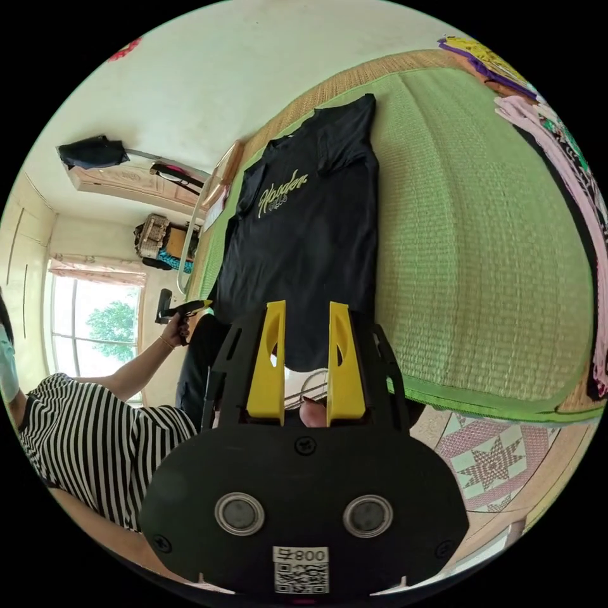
Prompt: Determine whether the spot at (380, 291) or the spot at (168, 394) is closer to the camera.
Response: spot at (380, 291)

Prompt: What is the distance between the camera and the spot at (421, 179) in mm? Digits only.
Response: 189

Prompt: How far is the spot at (168, 394) to the spot at (421, 179) in mm? Digits only.
Response: 4112

Prompt: Give the depth of the spot at (332, 158) relative to the camera. Answer in mm. Digits only.
Response: 298

Prompt: Of the spot at (227, 283) and the spot at (214, 265), which is a longer way from the camera?
Response: spot at (214, 265)

Prompt: depth of the spot at (158, 258)
Answer in mm. Digits only.
Response: 2048

Prompt: distance from the spot at (380, 291) to the spot at (227, 283) in mm? Digits only.
Response: 520

Prompt: I need the actual distance from the spot at (332, 158) to the spot at (214, 265), not the on-screen one. Answer in mm. Digits only.
Response: 654

